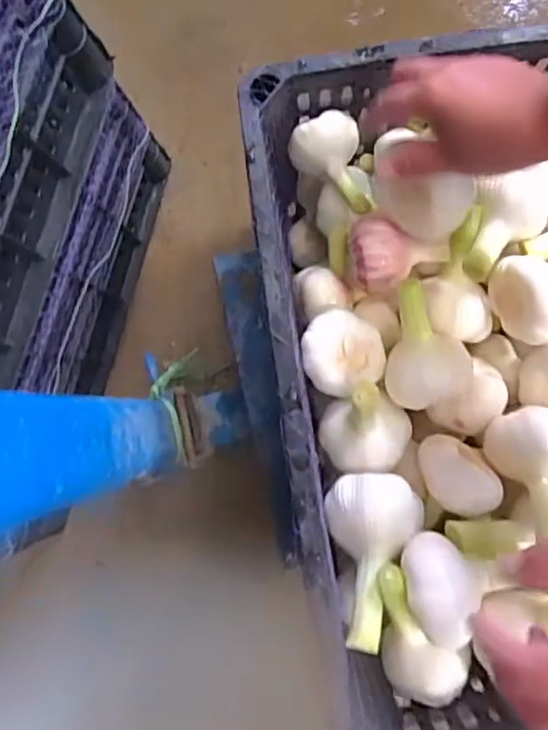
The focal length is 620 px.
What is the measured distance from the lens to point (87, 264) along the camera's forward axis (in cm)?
60.8

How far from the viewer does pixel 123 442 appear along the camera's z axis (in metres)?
0.45

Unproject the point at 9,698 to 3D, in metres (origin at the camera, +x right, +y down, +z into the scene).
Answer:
(-0.254, 0.305, 0.704)

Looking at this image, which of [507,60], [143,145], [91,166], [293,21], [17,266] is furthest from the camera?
[293,21]

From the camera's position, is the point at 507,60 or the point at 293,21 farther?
the point at 293,21

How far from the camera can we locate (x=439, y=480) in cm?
43.9

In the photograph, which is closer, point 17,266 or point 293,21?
point 17,266

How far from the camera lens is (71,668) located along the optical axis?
0.72 metres

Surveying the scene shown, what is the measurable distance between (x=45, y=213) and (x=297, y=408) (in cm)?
26.2

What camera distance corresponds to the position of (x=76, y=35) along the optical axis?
0.44 metres

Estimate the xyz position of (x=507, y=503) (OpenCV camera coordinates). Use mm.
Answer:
(161, 87, 450)

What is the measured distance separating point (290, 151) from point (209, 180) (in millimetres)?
301

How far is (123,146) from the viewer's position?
1.990 ft

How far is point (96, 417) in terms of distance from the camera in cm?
41.2

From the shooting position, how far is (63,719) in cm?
71.3

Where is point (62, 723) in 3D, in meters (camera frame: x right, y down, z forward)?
(-0.203, 0.331, 0.712)

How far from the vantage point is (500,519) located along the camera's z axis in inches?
17.58

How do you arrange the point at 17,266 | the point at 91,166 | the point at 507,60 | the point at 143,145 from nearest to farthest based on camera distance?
the point at 507,60
the point at 17,266
the point at 91,166
the point at 143,145

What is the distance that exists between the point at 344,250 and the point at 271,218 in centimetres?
9.0

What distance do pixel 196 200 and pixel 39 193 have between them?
0.30 m

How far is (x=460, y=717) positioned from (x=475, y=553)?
9.4 centimetres

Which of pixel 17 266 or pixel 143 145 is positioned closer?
pixel 17 266
